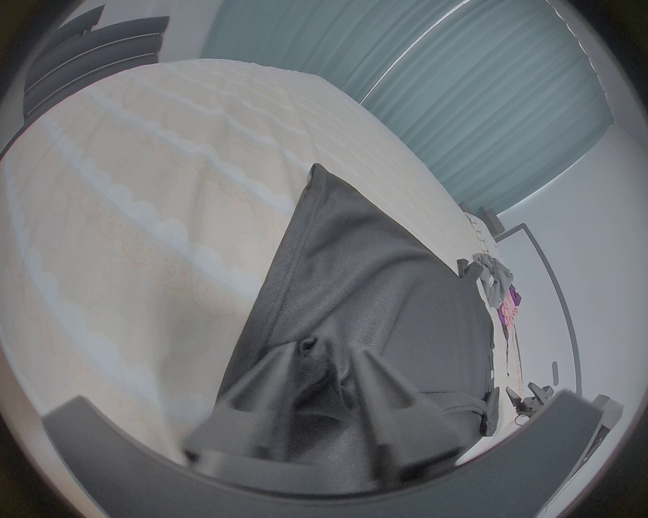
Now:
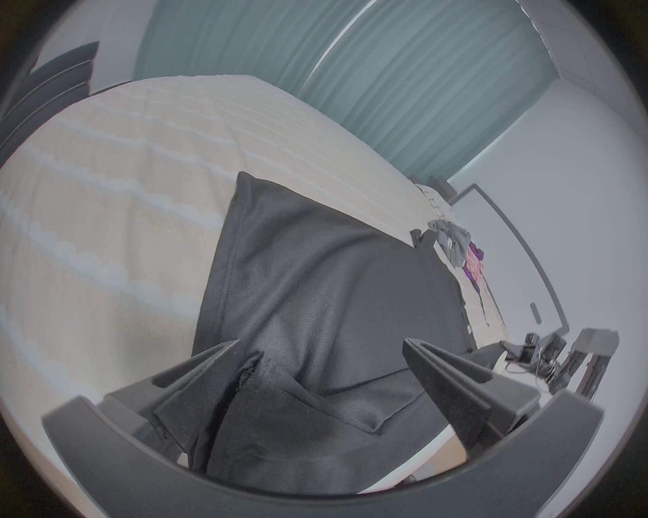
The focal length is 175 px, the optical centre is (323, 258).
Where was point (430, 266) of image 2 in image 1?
[470, 300]
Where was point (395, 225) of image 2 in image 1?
[445, 250]
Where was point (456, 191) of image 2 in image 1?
[504, 228]
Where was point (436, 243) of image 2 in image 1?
[479, 278]
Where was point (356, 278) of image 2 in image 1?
[408, 295]
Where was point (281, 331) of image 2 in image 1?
[335, 334]
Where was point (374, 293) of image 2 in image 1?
[421, 315]
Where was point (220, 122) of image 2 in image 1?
[294, 113]
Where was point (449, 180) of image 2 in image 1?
[498, 215]
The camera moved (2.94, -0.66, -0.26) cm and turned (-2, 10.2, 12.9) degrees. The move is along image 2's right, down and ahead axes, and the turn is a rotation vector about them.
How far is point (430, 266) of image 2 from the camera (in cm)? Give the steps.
Match in image 1: (470, 300)
Lens distortion: too large to triangulate
Depth by eye ~ 39.9 cm
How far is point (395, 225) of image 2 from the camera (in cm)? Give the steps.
Match in image 1: (445, 250)
Lens distortion: too large to triangulate
Depth by eye ~ 41.0 cm
